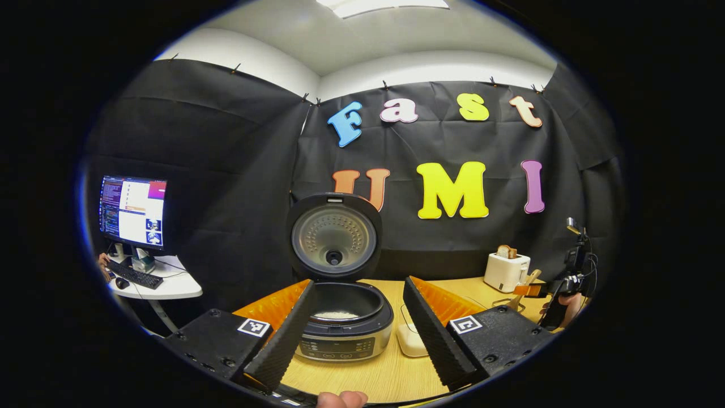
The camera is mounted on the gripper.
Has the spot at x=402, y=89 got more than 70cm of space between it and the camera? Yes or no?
Yes

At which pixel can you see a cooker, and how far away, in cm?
x=343, y=334, 20.3cm

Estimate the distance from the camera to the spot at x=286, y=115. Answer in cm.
~104.6cm

